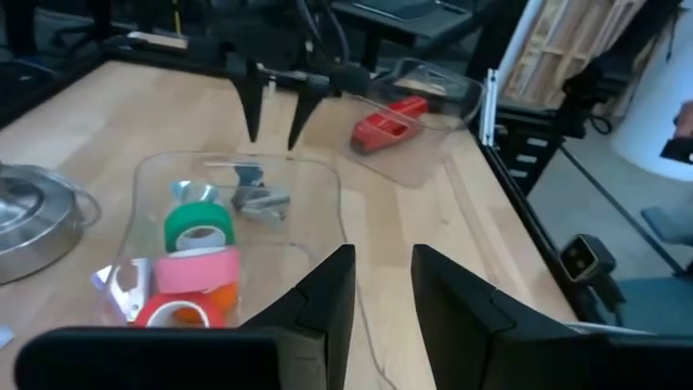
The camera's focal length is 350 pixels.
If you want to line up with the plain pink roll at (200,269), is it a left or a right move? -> left
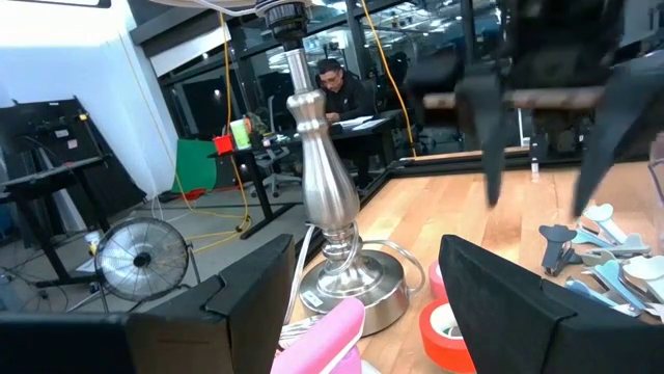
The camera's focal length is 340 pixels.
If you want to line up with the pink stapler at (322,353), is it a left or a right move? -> left
